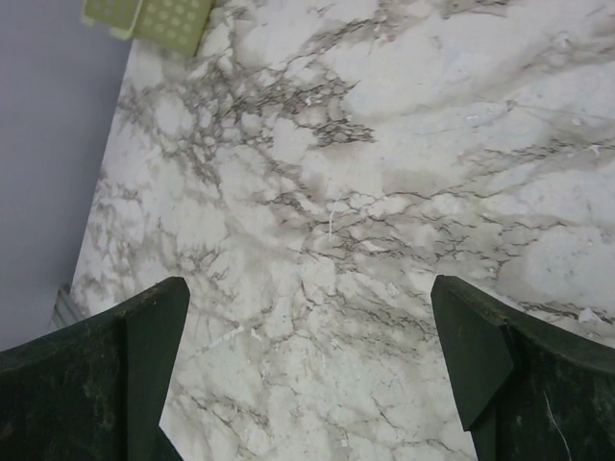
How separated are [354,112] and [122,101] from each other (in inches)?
19.70

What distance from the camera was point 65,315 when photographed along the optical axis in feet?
2.46

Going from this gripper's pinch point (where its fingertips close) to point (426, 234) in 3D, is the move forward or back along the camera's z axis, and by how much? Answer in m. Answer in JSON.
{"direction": "forward", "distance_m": 0.136}

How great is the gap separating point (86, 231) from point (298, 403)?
55.2cm

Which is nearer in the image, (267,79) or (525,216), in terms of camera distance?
(525,216)

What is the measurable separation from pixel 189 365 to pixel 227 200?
0.19m

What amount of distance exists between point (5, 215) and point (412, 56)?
0.69m

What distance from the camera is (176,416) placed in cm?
47.3

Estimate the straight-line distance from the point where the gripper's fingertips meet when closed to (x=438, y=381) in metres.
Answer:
0.16

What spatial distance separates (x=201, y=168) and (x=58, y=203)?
0.38 meters

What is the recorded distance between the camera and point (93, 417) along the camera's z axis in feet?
0.29

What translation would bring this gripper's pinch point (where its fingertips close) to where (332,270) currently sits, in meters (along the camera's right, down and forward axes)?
(0.019, 0.013, 0.191)

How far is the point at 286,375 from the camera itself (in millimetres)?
362

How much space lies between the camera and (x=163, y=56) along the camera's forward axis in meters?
0.60

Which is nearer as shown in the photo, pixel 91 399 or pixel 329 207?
pixel 91 399

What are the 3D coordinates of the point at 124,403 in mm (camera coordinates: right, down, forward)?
(-45, 42, 103)

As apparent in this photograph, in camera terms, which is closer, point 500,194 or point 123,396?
point 123,396

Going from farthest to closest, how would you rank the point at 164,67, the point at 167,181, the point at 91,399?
the point at 164,67, the point at 167,181, the point at 91,399

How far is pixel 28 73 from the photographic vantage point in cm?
64.8

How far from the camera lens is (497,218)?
0.25 meters

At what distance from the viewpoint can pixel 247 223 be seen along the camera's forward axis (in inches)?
16.70

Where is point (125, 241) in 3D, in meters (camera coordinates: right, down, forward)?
(-0.264, 0.016, 0.618)

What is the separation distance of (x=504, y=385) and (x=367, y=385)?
22.8cm

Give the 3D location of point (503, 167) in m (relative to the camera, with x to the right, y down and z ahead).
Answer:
(0.122, -0.039, 0.253)

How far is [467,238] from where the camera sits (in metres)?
0.26

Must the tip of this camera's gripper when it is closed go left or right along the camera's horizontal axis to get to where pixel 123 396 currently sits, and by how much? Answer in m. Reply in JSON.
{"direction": "left", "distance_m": 0.046}

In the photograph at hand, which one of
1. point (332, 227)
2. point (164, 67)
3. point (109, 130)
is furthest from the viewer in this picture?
point (109, 130)
